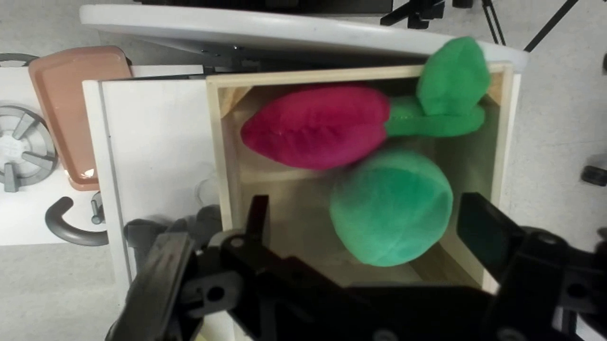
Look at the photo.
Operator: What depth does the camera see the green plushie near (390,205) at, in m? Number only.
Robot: 0.165
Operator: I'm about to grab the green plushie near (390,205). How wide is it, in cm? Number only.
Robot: 6.2
